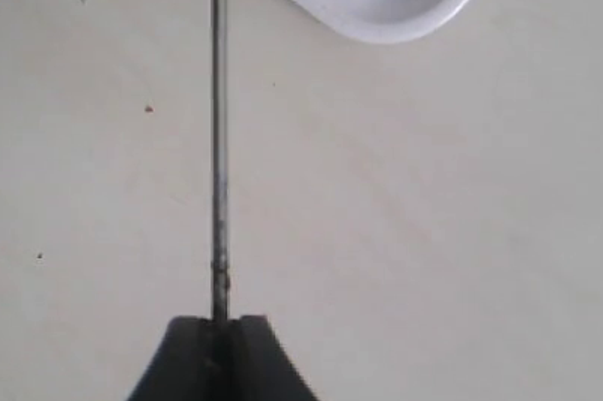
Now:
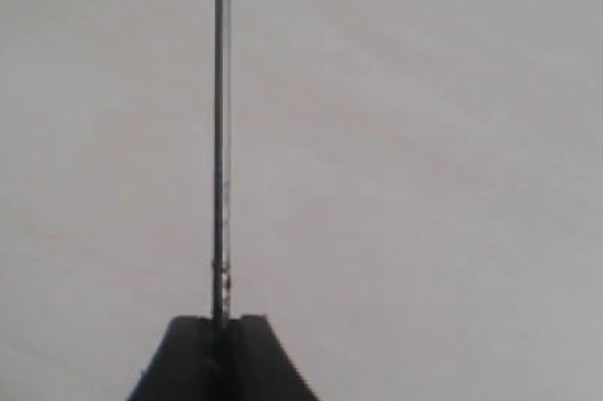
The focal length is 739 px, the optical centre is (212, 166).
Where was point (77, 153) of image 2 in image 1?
out of view
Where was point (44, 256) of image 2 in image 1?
out of view
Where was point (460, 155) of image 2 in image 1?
out of view
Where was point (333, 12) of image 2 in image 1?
out of view
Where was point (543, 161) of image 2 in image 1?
out of view
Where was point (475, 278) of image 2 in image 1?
out of view
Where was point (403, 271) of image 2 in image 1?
out of view
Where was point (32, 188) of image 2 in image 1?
out of view
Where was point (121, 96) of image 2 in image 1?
out of view
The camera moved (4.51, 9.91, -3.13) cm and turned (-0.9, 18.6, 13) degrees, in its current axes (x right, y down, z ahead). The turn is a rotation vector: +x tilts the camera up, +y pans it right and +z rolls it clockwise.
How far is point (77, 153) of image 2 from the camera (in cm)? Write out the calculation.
Same point in image 1: out of view, so can't triangulate
Depth ≈ 29.5 cm
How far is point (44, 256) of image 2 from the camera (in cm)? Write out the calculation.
Same point in image 1: out of view, so can't triangulate
Depth ≈ 29.8 cm
